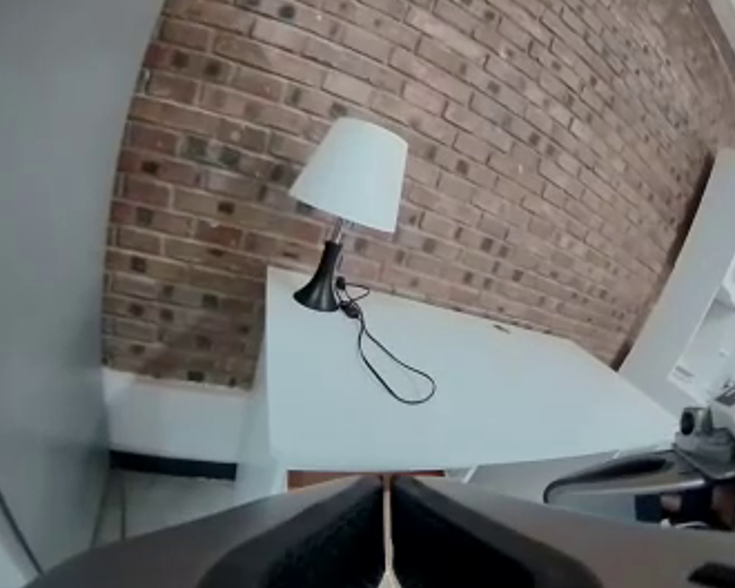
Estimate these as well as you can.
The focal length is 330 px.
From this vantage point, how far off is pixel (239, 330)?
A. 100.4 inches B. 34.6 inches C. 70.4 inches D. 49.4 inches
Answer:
B.
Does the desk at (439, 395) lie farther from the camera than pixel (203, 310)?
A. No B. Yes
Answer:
A.
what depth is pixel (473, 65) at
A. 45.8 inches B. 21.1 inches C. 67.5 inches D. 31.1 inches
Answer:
D.
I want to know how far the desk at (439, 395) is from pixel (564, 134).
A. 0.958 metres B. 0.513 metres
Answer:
A.
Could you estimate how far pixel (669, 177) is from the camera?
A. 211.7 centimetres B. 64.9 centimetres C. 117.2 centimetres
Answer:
C.
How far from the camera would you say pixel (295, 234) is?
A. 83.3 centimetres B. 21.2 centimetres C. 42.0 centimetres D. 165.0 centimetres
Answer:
A.
